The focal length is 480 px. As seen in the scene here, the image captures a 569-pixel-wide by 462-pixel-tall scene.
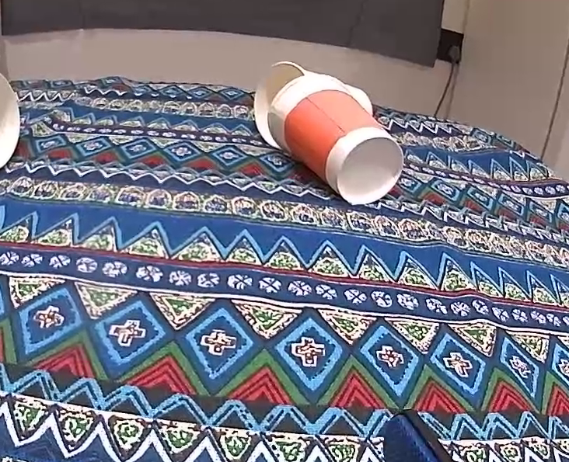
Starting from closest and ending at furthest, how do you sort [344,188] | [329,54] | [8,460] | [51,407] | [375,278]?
[8,460] → [51,407] → [375,278] → [344,188] → [329,54]

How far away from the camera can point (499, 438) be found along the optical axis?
6.56 inches

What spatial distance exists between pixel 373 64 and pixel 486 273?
1046 mm

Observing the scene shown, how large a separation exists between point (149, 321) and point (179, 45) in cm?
110.0

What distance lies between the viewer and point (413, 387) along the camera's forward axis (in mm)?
184

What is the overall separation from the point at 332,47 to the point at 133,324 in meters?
1.137

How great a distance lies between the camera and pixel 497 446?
0.163m

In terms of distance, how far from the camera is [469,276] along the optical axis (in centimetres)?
27.2

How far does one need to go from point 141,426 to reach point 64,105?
381 mm

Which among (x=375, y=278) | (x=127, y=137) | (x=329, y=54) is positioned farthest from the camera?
(x=329, y=54)

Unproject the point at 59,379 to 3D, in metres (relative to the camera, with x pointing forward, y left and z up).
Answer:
(0.153, 0.080, -0.053)

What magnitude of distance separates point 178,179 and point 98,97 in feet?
0.740

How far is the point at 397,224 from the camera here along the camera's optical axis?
318mm

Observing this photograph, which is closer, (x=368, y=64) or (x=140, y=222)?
(x=140, y=222)

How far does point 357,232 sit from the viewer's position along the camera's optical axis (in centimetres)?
29.6

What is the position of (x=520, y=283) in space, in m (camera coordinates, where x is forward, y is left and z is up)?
(0.280, -0.154, -0.029)

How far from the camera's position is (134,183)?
0.302m

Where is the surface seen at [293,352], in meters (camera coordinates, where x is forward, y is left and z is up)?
(0.192, -0.004, -0.050)

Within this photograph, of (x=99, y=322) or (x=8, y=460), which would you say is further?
(x=99, y=322)

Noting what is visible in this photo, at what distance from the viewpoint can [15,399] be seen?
0.457 ft

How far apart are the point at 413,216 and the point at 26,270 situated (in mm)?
247

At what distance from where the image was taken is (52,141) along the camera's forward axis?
356mm

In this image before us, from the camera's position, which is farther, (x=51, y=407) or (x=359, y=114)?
(x=359, y=114)
